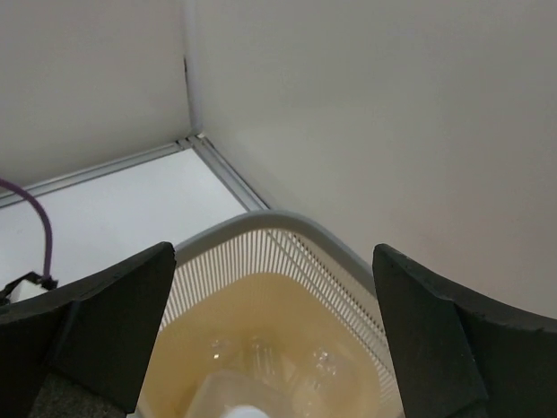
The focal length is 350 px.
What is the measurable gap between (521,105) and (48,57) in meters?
0.81

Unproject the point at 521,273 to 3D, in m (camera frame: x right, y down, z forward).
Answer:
(0.270, 0.071, 0.382)

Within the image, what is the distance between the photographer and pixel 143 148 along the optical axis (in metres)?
0.96

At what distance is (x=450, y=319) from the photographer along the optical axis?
0.08 m

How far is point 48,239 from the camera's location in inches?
27.64

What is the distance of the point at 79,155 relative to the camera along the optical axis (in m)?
0.87

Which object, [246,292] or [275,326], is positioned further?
[275,326]

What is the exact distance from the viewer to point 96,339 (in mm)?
91

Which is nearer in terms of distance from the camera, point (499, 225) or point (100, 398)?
point (100, 398)

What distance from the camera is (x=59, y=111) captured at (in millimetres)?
779

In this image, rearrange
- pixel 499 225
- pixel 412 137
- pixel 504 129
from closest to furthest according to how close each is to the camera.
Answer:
pixel 504 129 → pixel 499 225 → pixel 412 137

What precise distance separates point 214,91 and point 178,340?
0.63 meters

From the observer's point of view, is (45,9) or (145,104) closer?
(45,9)

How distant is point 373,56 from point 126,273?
0.42 meters

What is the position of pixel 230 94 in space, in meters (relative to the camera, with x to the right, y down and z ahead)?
(-0.109, -0.258, 0.794)

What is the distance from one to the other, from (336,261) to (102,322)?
0.31 metres

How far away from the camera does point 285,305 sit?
1.533ft

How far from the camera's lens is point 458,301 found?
8.2 cm

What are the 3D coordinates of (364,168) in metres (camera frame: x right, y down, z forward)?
(0.129, -0.061, 0.524)

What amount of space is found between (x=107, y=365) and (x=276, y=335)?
443 millimetres

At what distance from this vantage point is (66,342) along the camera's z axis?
0.08 metres

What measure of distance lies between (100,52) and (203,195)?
376 mm

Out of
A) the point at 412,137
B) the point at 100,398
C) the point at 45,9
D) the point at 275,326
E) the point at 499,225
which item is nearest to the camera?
the point at 100,398
